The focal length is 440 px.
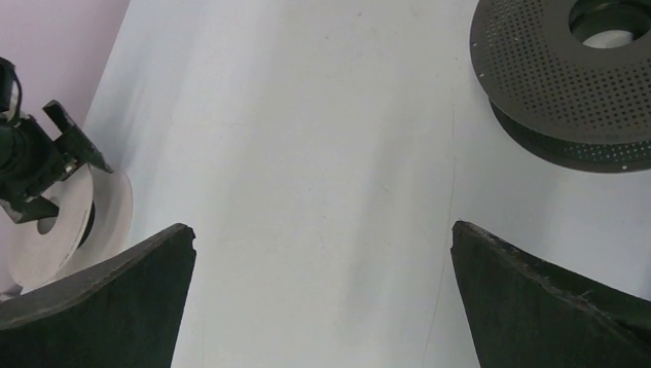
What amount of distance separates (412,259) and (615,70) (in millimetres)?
214

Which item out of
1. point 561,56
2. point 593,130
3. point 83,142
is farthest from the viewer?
point 83,142

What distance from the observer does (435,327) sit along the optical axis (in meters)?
0.375

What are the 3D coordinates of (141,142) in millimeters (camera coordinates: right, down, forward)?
(-280, -63, 670)

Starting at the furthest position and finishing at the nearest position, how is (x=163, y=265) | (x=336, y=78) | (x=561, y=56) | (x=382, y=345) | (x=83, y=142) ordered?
(x=83, y=142) > (x=336, y=78) > (x=382, y=345) > (x=561, y=56) > (x=163, y=265)

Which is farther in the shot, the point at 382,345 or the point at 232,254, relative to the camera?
the point at 232,254

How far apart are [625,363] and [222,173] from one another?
526mm

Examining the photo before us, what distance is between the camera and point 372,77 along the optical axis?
0.484 meters

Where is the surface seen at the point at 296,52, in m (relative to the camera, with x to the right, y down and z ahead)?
(-0.036, -0.165, 0.555)

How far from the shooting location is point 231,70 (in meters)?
0.609

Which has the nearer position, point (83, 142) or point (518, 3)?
point (518, 3)

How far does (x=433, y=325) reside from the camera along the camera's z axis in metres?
0.376

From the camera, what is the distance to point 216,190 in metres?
0.556

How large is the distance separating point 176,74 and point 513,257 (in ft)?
2.157

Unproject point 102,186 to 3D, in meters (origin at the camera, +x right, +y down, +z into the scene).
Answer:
(-0.349, 0.004, 0.686)

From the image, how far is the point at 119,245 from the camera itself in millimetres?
623

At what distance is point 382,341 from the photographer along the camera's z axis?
0.394 meters

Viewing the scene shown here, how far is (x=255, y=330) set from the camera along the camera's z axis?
46.5cm

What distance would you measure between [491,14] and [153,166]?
0.487m

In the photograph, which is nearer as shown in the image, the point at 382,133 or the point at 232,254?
the point at 382,133

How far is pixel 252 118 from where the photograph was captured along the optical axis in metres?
0.561

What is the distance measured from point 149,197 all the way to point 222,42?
9.69 inches

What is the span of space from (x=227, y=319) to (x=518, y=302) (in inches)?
17.15
